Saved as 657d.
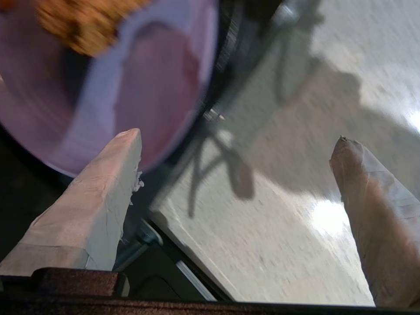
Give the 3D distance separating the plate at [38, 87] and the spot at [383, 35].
Best guess: 24.2 cm.
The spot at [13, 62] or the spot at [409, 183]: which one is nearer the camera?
The spot at [409, 183] is closer to the camera.
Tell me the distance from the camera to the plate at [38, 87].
The camera is 21.7 cm from the plate at [38, 87].
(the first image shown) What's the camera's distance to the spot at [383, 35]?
Maybe 16.6 cm.
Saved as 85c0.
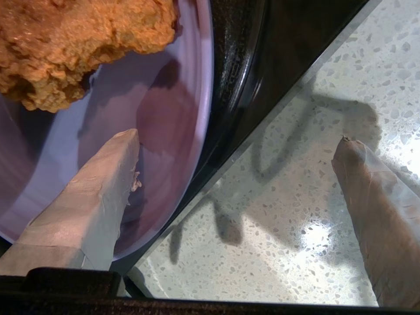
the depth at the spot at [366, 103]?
Approximately 14.4 cm.
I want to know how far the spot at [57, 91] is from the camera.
Close to 13.5 cm.
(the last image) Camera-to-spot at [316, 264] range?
About 17.6 cm from the camera.
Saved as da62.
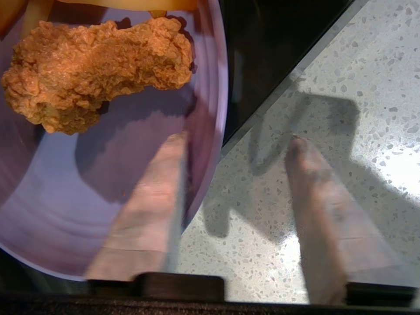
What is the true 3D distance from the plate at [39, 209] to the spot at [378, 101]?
Close to 20.6 cm.
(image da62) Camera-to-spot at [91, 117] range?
14.5 cm, roughly.
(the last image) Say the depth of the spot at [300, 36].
Approximately 11.8 cm.
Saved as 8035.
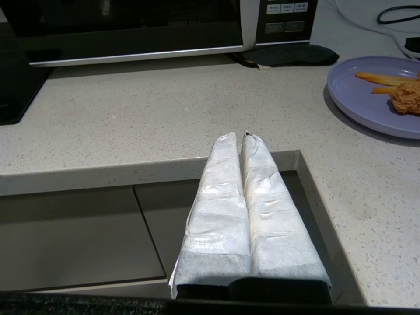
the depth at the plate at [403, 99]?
It's roughly 38.7 cm from the lens.
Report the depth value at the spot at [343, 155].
Around 34.3 cm.
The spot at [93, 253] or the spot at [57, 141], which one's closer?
The spot at [57, 141] is nearer the lens.
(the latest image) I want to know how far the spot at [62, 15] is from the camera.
It's 42.4 cm away.
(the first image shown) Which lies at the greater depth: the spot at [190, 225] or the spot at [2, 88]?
The spot at [190, 225], I'd say.
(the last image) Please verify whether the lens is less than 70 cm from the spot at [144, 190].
Yes.
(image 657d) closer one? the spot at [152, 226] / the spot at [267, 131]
the spot at [267, 131]
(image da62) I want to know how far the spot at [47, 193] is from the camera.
17.0 cm or so.
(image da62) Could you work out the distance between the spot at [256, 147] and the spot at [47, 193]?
~13.2 cm
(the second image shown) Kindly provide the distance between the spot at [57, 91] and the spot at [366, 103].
Approximately 15.4 cm.
